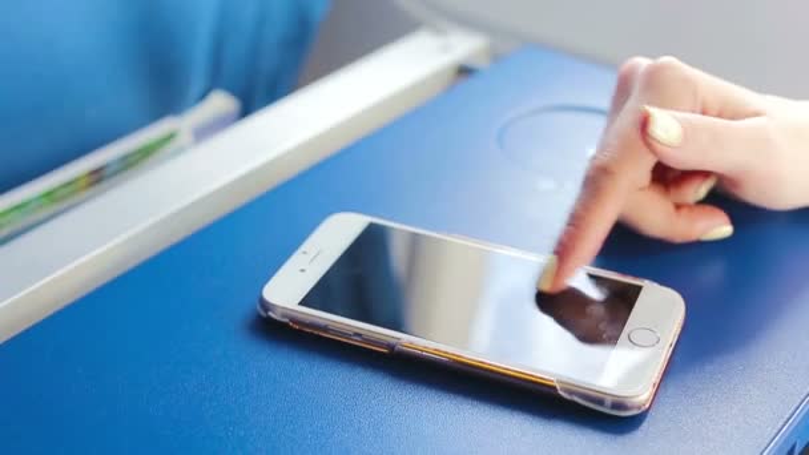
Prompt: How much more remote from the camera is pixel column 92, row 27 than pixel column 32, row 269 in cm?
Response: 11.4

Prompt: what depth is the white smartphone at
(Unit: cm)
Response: 53.2

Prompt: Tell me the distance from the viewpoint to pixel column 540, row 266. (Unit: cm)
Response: 55.2

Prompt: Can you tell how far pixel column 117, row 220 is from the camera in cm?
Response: 58.4

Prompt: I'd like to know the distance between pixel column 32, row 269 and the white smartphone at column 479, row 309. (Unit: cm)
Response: 15.5

